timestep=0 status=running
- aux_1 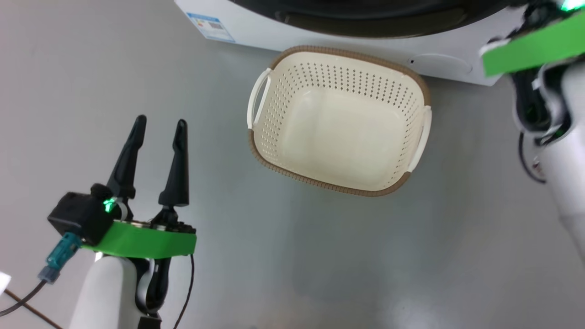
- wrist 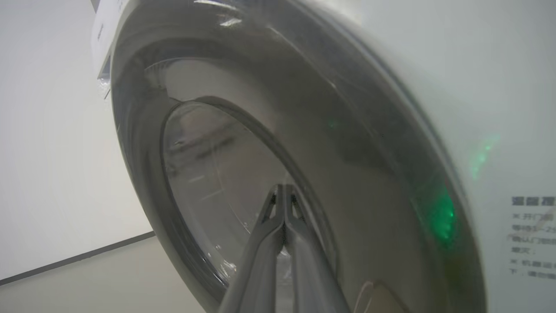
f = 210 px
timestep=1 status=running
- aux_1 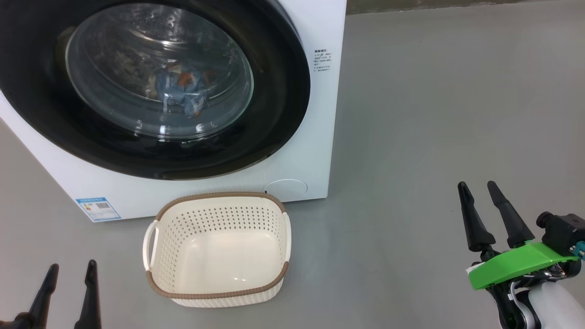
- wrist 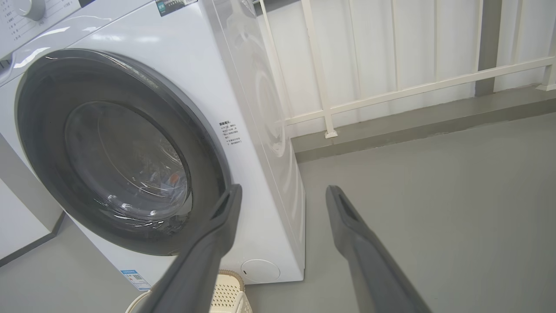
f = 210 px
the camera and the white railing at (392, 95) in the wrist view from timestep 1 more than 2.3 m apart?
no
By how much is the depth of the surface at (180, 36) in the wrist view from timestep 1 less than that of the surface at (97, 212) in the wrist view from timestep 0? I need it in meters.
0.835 m
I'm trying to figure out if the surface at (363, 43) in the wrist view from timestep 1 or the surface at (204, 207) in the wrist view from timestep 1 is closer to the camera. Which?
the surface at (204, 207) in the wrist view from timestep 1
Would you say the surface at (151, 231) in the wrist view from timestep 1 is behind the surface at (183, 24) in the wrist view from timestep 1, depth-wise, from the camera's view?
yes
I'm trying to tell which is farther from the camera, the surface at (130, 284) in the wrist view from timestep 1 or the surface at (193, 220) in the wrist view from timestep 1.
the surface at (130, 284) in the wrist view from timestep 1
